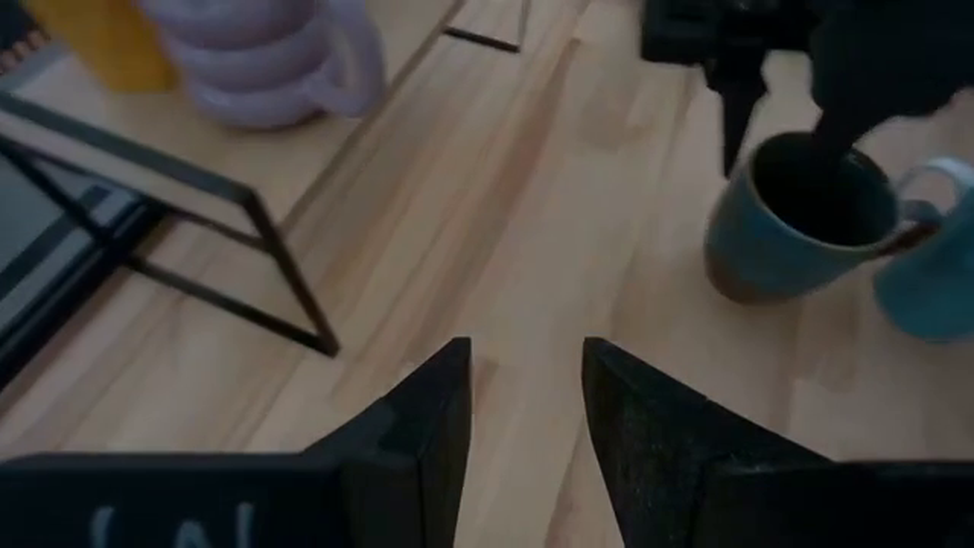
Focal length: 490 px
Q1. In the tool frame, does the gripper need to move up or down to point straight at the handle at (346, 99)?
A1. Up.

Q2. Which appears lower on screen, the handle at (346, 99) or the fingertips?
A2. The fingertips.

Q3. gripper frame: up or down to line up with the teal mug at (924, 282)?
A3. Down.

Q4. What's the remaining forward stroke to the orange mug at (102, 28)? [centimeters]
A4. About 18.4 centimeters.

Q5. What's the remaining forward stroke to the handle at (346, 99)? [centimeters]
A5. About 17.2 centimeters.

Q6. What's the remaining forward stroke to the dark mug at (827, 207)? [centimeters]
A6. About 26.2 centimeters.

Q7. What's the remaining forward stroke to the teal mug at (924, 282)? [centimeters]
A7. About 24.4 centimeters.

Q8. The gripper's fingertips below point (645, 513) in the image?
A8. No.

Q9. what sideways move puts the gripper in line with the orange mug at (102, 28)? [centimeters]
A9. Left 21.1 centimeters.

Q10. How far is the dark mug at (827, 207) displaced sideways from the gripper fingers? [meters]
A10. Right 0.238 meters.

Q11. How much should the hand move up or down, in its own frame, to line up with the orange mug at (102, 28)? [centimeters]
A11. Up 9.1 centimeters.

